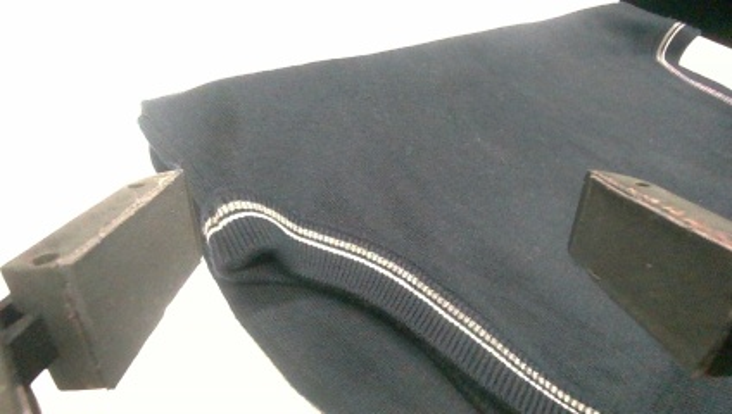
(1) In terms of distance from the camera, by what margin does point (59,100) exceed point (292,283)? Answer in mm.
Solution: 61
(2) Range to point (504,333)? Answer in mm.
Solution: 152
(3) Kindly provide the distance between point (192,370) and point (56,188). Answer in mm.
Solution: 114
(4) In terms of depth, which comes first from the camera: point (192,370) or point (335,112)?
Solution: point (192,370)
(5) Is point (56,188) more distant from the camera than 100 mm? (yes/no)
Solution: Yes.
(6) Taking depth into account, what's the distance between point (59,100) and point (504,333)? Answer in mm.
Solution: 266
